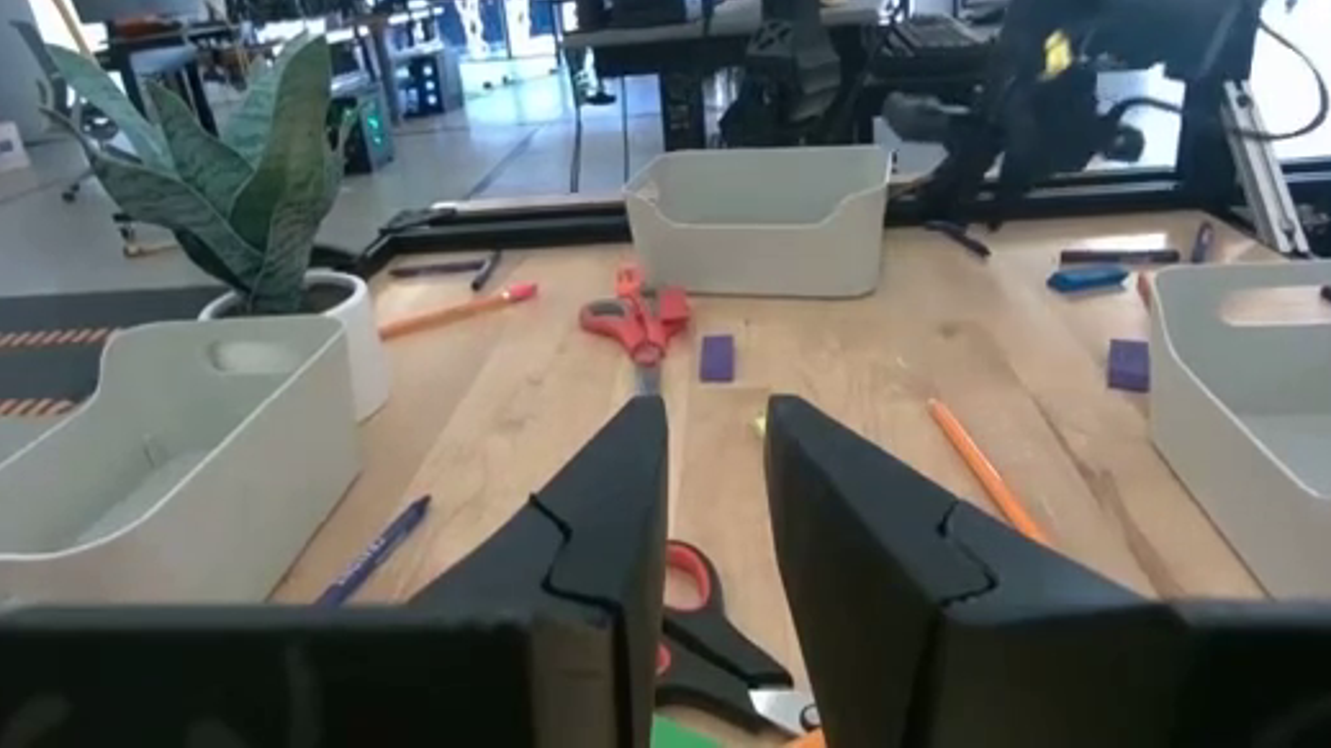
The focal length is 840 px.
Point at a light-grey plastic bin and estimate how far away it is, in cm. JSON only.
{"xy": [741, 245], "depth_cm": 57.9}
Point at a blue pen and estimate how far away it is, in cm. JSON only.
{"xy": [396, 530], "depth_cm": 38.8}
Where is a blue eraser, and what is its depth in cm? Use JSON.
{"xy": [1129, 350], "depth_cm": 47.5}
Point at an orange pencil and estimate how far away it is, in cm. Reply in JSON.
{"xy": [951, 427], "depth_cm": 41.9}
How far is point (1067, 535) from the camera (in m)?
0.34
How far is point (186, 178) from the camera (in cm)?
43.7
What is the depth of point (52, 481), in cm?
38.8
